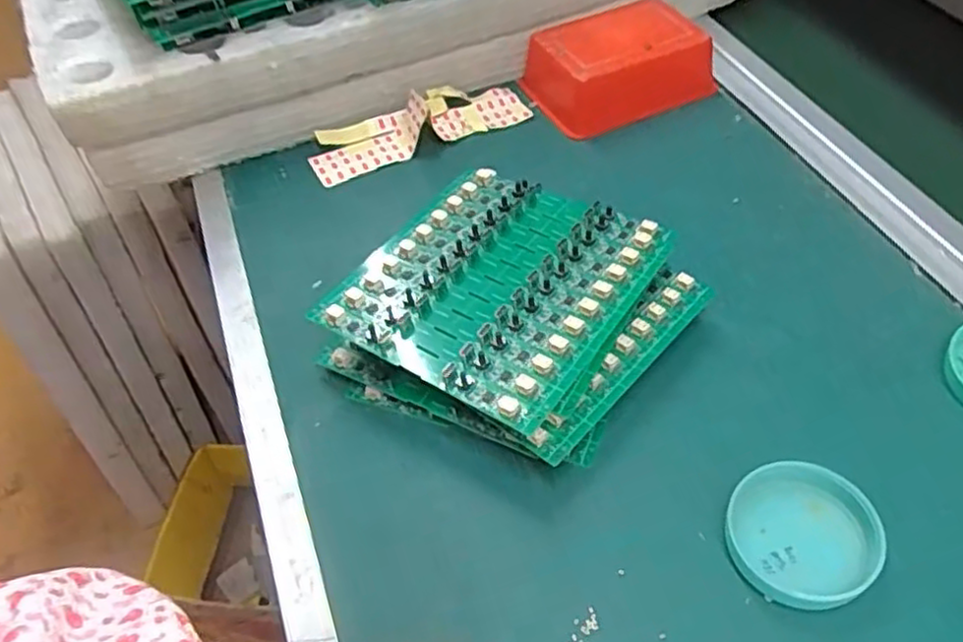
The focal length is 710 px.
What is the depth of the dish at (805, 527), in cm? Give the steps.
Edge pixels: (724, 535), (886, 535)
Real size ≈ 7.1 cm
Size in pixels = 886 - 724 = 162 px
Distance from the camera = focal length * real size / size in pixels = 710 * 7.1 / 162 = 31.1 cm
